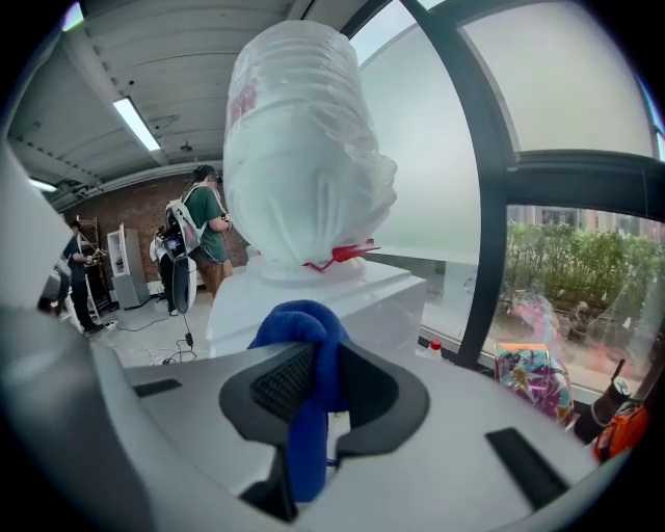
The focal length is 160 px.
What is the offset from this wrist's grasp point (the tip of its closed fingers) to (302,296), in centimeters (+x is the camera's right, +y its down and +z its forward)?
(-2.5, -1.6, 6.6)

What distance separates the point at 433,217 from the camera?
22.99 inches

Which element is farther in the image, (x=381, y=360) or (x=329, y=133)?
(x=329, y=133)

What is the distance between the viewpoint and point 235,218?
0.199 meters

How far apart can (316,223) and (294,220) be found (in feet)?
0.079

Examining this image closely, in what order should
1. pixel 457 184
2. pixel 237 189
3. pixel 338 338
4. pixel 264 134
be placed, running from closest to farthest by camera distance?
1. pixel 338 338
2. pixel 264 134
3. pixel 237 189
4. pixel 457 184

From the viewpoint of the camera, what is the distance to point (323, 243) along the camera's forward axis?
0.177 metres

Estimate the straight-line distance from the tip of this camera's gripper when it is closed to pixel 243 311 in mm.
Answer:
93

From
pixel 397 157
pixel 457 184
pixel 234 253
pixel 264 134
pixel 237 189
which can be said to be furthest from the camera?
pixel 234 253

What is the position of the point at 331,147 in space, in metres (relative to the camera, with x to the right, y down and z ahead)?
(0.000, -0.116, 0.135)

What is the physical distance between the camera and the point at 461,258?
0.511 m

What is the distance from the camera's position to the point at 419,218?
2.120 ft

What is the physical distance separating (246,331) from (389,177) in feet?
0.693

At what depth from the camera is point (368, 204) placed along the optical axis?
0.154m

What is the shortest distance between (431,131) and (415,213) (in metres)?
0.371

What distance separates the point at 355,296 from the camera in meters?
0.171

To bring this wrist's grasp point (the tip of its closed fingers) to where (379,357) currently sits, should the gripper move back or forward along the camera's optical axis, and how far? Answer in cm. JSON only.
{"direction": "back", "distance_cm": 3.5}

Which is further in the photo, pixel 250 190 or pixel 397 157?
pixel 397 157

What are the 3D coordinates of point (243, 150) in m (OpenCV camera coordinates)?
(-0.102, -0.132, 0.145)

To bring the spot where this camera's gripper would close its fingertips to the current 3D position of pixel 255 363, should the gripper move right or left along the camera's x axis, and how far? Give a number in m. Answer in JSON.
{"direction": "left", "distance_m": 0.029}

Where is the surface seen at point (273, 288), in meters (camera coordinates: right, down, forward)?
(-0.076, 0.033, 0.199)

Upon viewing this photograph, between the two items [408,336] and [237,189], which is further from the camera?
[408,336]

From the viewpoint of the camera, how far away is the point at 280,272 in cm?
21.6

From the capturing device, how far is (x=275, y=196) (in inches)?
6.02

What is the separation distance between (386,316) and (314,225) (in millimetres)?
133

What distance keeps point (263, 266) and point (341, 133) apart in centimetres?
21.3

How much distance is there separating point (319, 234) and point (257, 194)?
3.29 inches
